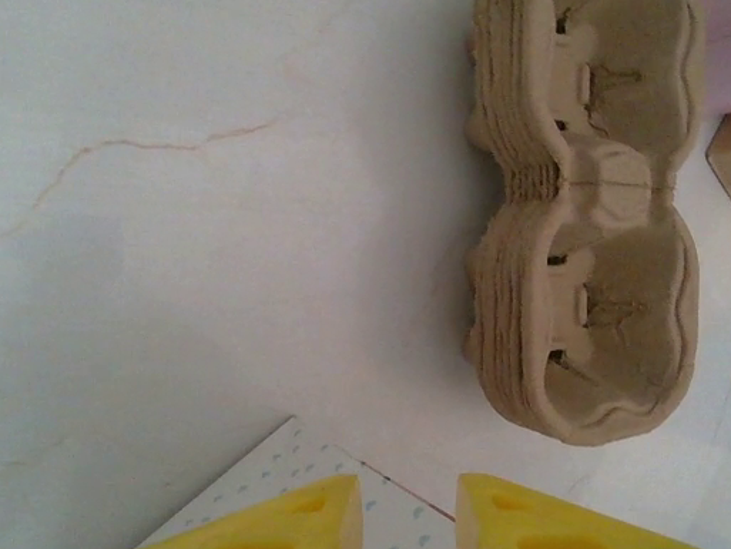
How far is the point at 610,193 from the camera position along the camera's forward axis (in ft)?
0.723

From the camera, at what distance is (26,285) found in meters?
0.199

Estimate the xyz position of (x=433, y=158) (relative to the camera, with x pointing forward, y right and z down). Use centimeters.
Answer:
(26.9, 3.3, -5.5)

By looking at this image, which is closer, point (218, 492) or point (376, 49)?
point (218, 492)

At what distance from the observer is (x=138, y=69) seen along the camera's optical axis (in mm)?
212

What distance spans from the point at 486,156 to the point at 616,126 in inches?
2.47

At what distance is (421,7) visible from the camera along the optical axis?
263mm

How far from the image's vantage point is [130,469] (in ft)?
0.705

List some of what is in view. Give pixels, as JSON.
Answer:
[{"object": "blue-dotted bag panel", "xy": [399, 524]}]

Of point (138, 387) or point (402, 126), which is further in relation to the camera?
point (402, 126)

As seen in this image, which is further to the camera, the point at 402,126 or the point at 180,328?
the point at 402,126

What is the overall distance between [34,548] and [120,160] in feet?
0.466

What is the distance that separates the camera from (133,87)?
211 mm

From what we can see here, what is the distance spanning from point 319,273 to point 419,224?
2.17 inches

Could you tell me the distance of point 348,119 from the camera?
0.249 metres

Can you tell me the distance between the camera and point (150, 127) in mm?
214

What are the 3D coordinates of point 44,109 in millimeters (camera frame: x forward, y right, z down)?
(200, -110, -57)

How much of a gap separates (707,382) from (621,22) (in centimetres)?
26.0
